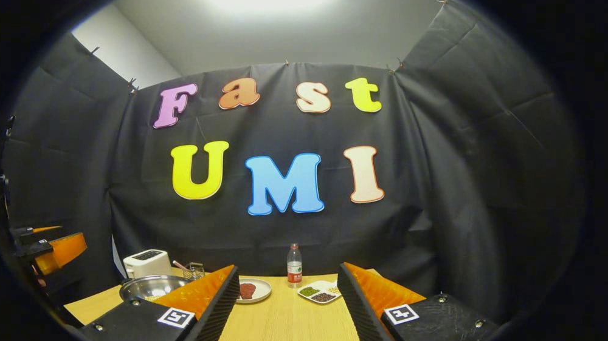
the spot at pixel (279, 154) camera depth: 91.4 cm.
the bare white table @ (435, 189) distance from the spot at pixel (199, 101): Not found.
